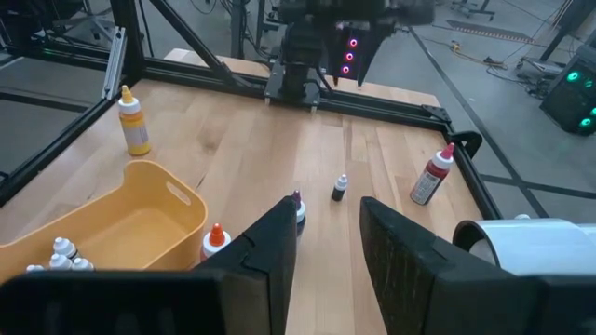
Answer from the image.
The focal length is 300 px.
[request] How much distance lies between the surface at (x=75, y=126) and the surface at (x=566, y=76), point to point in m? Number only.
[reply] 3.97
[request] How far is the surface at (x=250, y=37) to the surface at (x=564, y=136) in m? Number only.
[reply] 2.96
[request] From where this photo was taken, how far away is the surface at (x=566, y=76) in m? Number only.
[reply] 2.95
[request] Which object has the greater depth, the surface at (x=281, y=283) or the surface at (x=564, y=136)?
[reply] surface at (x=564, y=136)
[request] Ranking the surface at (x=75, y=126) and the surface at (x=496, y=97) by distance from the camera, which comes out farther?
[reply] surface at (x=496, y=97)
